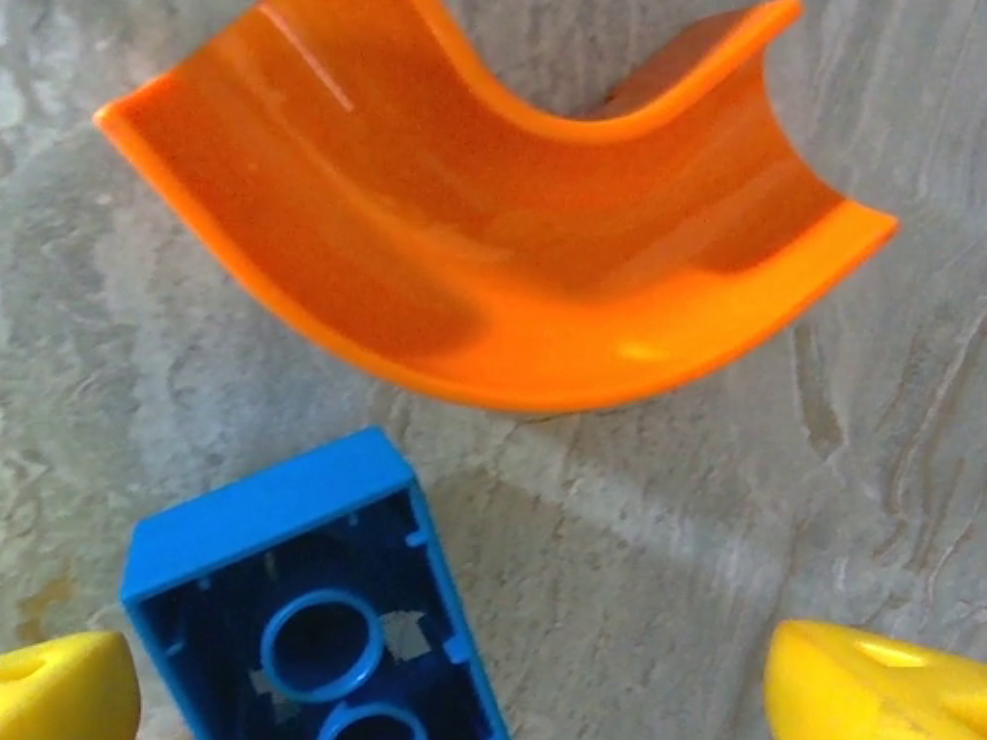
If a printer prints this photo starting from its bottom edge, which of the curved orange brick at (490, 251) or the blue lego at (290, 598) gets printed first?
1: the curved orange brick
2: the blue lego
2
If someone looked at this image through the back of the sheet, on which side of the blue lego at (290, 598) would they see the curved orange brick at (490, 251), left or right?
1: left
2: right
1
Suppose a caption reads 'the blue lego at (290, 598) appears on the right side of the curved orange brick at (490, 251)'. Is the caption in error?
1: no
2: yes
2
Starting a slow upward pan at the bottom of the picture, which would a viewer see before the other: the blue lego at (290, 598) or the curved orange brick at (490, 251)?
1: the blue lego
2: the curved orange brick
1
